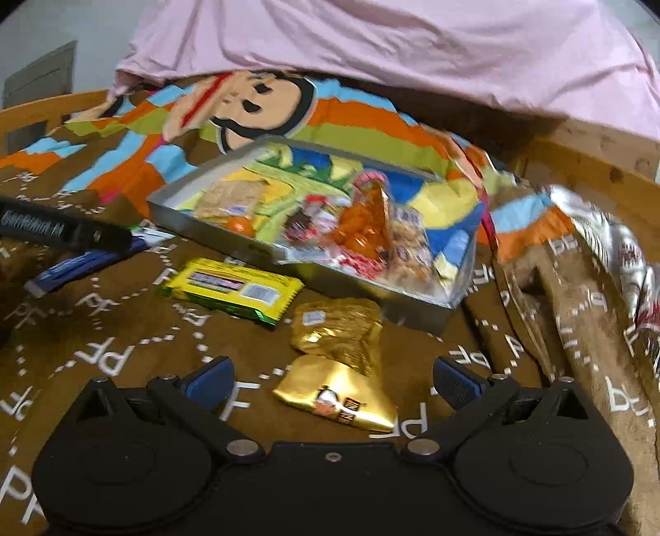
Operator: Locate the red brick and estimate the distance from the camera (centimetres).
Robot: No red brick visible
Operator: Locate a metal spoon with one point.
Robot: Not in the image
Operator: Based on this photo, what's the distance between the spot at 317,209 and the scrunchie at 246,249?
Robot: Can't see any scrunchie
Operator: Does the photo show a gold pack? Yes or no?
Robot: Yes
